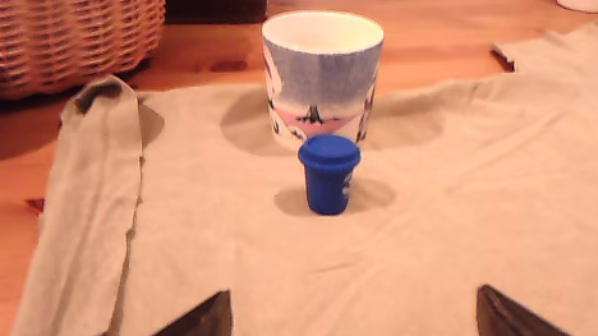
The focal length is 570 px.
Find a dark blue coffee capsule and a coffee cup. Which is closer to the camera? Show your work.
Dark blue coffee capsule: at (327, 174), depth: about 32.0 cm
Coffee cup: at (323, 79), depth: about 36.5 cm
Comparison: 32.0 < 36.5
Closer to the camera: dark blue coffee capsule
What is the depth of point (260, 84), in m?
0.45
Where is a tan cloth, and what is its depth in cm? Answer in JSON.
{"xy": [427, 252], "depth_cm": 31.6}
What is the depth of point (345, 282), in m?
0.29
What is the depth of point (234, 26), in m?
0.63
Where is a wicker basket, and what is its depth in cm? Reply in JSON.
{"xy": [37, 1], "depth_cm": 39.9}
